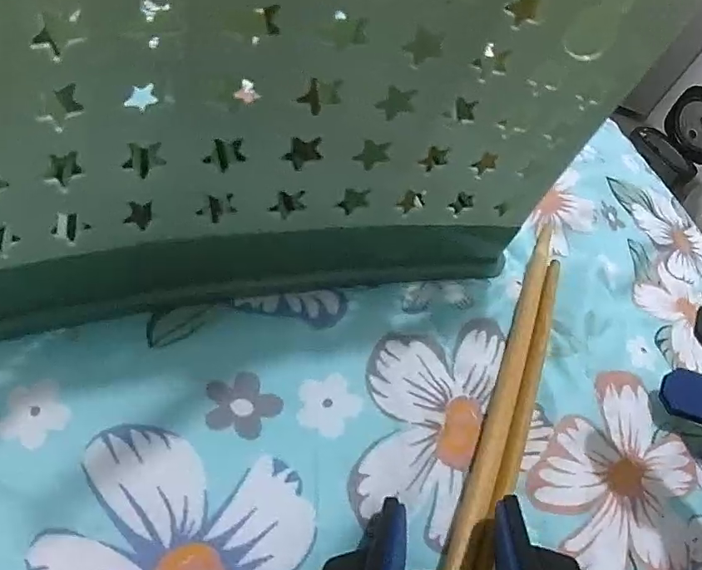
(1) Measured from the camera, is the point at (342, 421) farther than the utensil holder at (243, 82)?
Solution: yes
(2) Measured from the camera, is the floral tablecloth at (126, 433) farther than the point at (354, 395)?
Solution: no
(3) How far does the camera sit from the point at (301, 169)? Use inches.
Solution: ~4.9 inches
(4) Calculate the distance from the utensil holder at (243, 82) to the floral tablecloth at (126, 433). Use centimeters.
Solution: ~8.1 centimeters
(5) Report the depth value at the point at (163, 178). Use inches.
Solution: ~4.3 inches
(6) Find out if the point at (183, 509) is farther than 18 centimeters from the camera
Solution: no
